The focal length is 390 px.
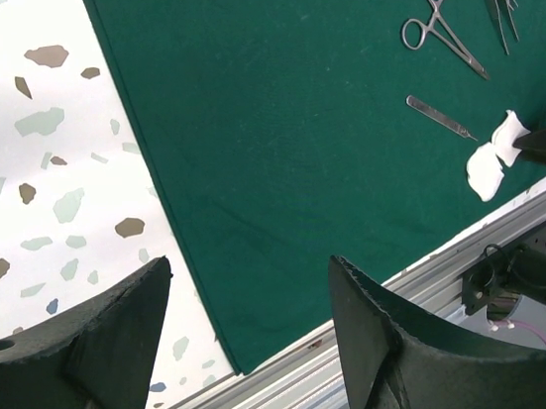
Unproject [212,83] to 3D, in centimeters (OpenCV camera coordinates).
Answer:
(-4.1, -8.2, 25.8)

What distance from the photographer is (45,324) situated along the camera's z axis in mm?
86

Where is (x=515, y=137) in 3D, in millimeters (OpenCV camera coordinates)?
(292, -81, 460)

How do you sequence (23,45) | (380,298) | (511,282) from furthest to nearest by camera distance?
1. (511,282)
2. (23,45)
3. (380,298)

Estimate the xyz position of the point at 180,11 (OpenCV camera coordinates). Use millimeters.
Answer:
(-57, -119, 234)

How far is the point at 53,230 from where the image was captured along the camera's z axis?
0.24m

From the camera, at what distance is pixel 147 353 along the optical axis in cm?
11.8

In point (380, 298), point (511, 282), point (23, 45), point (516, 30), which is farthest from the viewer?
point (511, 282)

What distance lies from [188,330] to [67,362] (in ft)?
0.83

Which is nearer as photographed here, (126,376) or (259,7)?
(126,376)

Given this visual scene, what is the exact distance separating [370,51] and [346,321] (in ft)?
0.86

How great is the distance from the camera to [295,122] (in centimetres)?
30.1

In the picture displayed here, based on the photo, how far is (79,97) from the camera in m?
0.22

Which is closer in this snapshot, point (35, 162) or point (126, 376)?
point (126, 376)

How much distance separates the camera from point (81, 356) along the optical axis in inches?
2.99

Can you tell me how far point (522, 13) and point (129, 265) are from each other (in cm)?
45.5

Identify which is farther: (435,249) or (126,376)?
(435,249)

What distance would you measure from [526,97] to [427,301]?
0.883ft

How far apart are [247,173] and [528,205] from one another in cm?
44.7

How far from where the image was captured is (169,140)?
0.839 ft

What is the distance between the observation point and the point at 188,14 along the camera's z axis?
237 millimetres

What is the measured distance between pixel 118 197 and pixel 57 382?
0.650 ft

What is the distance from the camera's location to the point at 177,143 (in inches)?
10.21
